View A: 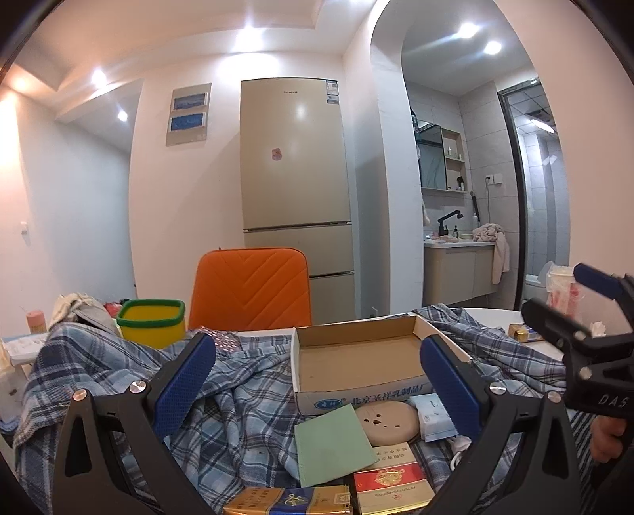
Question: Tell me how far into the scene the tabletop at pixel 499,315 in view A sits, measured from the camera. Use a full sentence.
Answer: From the lens, the tabletop at pixel 499,315 in view A is about 47.6 cm away.

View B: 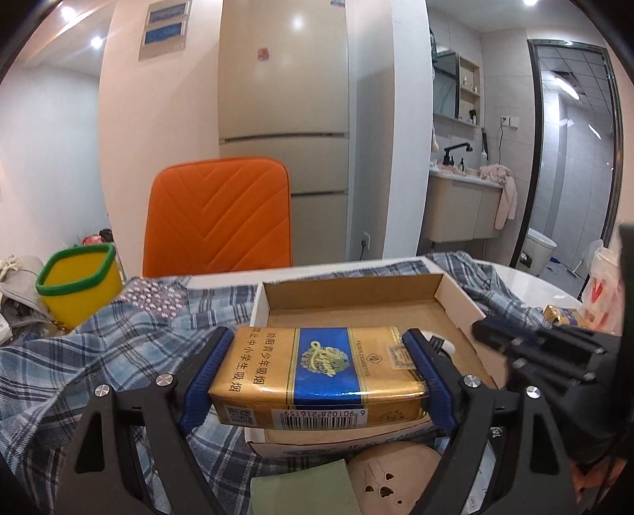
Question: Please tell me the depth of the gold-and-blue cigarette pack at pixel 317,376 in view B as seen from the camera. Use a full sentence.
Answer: The gold-and-blue cigarette pack at pixel 317,376 in view B appears at a camera distance of 8.8 cm.

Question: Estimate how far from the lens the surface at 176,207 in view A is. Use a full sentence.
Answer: The estimated depth of the surface at 176,207 in view A from the camera is 144.6 cm.

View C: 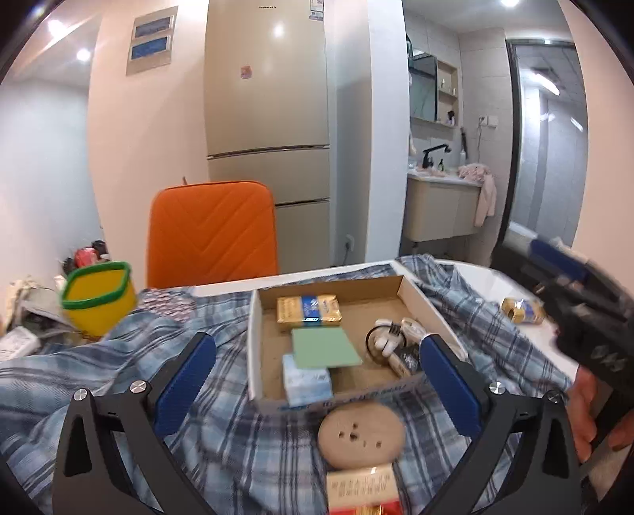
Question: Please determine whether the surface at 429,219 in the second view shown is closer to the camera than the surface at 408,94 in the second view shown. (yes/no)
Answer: No.

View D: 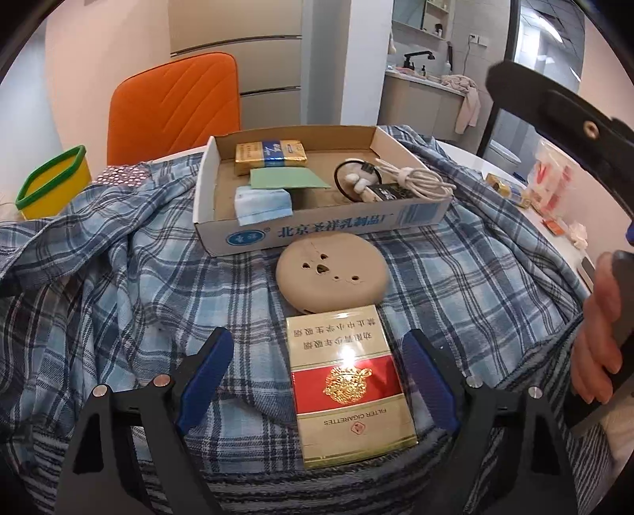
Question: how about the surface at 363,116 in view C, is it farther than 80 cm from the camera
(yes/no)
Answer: Yes.

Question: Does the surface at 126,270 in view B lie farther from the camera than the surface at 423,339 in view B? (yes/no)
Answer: Yes.

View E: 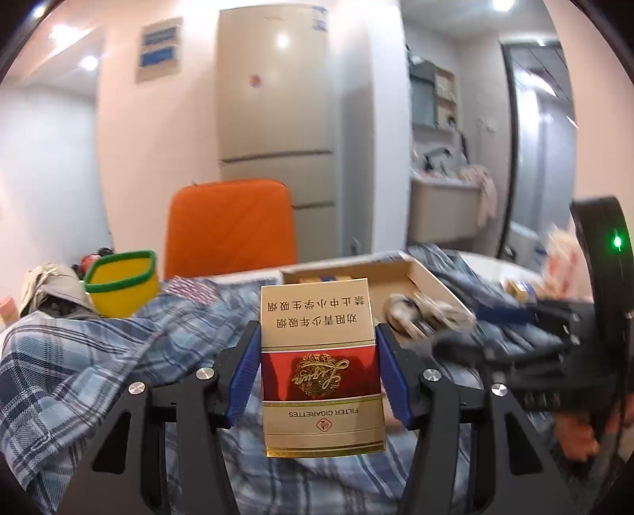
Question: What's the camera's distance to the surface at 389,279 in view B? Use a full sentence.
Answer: Relative to the camera, the surface at 389,279 in view B sits at a depth of 29.3 cm.

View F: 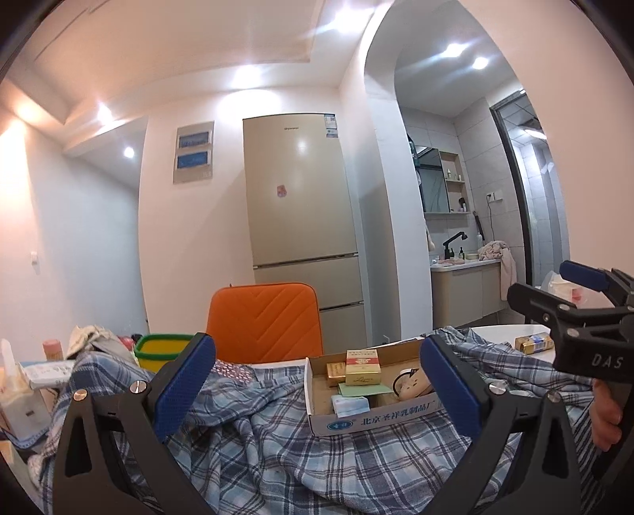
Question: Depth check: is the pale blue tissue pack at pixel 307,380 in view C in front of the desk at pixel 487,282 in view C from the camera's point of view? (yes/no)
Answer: Yes.

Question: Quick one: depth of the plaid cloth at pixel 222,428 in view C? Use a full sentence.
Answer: The range from the camera to the plaid cloth at pixel 222,428 in view C is 19.2 cm.

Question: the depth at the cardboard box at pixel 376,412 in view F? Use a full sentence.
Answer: The camera is separated from the cardboard box at pixel 376,412 in view F by 25.4 cm.

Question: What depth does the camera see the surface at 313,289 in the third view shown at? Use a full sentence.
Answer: The distance between the lens and the surface at 313,289 in the third view shown is 36.8 cm.

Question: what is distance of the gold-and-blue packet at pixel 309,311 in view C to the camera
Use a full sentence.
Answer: The gold-and-blue packet at pixel 309,311 in view C appears at a camera distance of 33.6 cm.

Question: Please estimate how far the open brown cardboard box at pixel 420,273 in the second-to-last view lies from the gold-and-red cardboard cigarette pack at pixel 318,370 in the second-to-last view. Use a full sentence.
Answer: The distance of the open brown cardboard box at pixel 420,273 in the second-to-last view from the gold-and-red cardboard cigarette pack at pixel 318,370 in the second-to-last view is about 34.1 cm.

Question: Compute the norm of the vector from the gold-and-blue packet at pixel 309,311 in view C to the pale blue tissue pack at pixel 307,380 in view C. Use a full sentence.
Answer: The segment joining the gold-and-blue packet at pixel 309,311 in view C and the pale blue tissue pack at pixel 307,380 in view C has a length of 13.5 cm.

